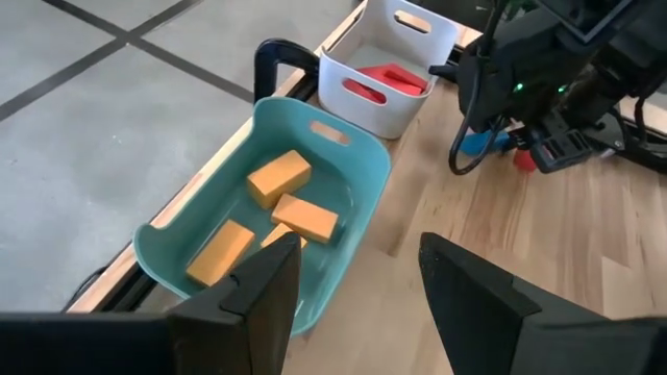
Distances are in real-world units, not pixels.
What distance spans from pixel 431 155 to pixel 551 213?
0.16 m

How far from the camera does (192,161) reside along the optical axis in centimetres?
135.7

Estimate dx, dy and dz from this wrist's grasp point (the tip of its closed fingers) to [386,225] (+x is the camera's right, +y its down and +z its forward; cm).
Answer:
(4.5, 1.9, 25.9)

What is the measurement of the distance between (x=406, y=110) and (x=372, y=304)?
0.22m

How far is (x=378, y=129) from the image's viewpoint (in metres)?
0.43

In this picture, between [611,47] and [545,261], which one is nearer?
[545,261]

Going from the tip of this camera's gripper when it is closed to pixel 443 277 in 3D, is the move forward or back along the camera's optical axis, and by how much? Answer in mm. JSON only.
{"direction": "back", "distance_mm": 20}

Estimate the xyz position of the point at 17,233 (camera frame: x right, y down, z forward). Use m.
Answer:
(-1.036, 0.140, 1.087)

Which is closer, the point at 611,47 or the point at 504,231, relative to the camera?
the point at 504,231

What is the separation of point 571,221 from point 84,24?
221.5 cm

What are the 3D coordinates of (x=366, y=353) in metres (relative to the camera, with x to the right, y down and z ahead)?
(0.026, 0.142, 0.292)

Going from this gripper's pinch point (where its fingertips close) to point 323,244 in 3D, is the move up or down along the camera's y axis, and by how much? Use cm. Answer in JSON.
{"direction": "down", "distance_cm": 3.4}

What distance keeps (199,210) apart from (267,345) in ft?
0.86

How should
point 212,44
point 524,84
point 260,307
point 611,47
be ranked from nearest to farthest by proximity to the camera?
point 260,307 < point 524,84 < point 611,47 < point 212,44

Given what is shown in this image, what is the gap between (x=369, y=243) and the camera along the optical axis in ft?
1.16

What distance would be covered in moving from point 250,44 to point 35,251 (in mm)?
1362

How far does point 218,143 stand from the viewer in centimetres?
143.2

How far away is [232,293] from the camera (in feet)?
0.21

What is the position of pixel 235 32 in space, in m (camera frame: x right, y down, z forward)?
(-0.567, -0.889, 1.889)

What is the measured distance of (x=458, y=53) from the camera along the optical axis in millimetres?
556

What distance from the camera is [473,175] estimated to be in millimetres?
431

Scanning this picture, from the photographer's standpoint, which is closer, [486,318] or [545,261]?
[486,318]

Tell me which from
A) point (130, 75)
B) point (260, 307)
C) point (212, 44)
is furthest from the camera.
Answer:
point (212, 44)

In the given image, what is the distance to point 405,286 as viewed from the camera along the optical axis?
0.33m

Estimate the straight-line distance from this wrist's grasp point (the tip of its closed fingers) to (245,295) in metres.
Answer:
0.05

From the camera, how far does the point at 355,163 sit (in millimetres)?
351

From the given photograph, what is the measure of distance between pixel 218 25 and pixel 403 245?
1.98 meters
